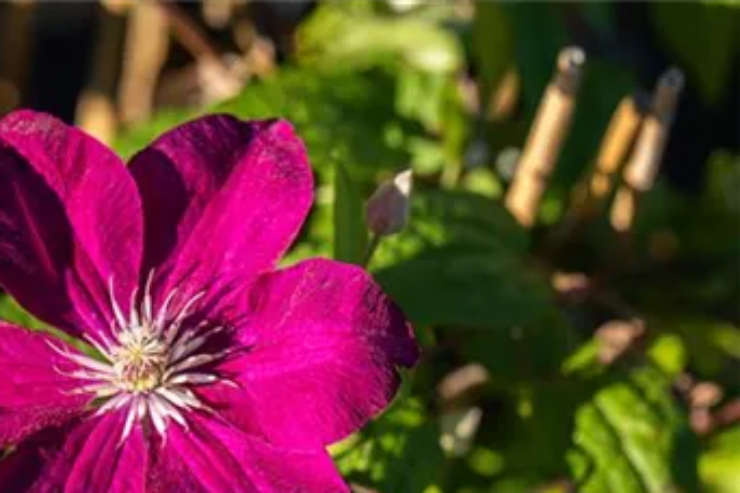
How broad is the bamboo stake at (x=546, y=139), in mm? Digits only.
8
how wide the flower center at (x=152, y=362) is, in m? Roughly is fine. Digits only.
0.03
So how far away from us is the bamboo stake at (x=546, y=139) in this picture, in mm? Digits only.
570
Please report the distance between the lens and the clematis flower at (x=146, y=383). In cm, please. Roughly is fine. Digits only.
49
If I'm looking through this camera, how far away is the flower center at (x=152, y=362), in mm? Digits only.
489
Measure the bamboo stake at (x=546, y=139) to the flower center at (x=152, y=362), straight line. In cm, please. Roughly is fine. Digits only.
14
